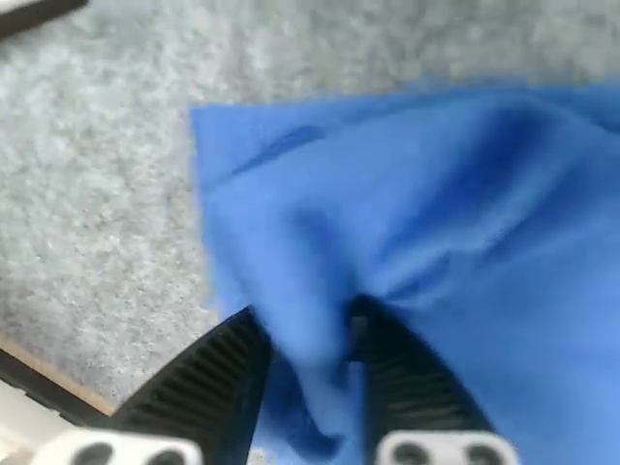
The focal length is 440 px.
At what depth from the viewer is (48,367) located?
16.3 centimetres

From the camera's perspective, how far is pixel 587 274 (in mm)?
95

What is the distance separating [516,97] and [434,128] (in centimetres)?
1.6

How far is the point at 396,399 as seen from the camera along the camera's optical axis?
8.8cm

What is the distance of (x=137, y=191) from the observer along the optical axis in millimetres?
109

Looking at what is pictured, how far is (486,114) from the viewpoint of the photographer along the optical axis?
0.082 metres

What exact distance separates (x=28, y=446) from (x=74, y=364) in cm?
3.7

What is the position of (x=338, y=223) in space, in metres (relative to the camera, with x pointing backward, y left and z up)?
(-0.099, -0.004, 0.002)

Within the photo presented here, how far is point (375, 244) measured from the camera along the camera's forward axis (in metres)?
0.101

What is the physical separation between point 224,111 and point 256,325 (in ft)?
0.174

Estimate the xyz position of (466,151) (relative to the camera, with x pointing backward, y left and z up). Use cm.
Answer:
(-8.6, -2.9, 1.6)

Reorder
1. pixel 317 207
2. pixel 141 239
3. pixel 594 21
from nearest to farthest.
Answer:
pixel 594 21 < pixel 317 207 < pixel 141 239

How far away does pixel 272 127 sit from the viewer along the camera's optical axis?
0.297 feet

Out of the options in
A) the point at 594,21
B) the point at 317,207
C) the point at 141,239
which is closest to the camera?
the point at 594,21

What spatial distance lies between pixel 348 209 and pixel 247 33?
0.041 metres

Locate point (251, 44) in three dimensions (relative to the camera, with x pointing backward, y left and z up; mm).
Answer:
(-85, 13, 37)

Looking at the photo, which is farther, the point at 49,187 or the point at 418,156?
the point at 49,187

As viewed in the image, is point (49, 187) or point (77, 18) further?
point (49, 187)

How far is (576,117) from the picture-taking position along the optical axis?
0.081 meters

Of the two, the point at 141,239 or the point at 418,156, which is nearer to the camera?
the point at 418,156

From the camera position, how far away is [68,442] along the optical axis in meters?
0.072

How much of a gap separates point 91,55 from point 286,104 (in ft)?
0.138

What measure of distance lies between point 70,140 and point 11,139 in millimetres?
16
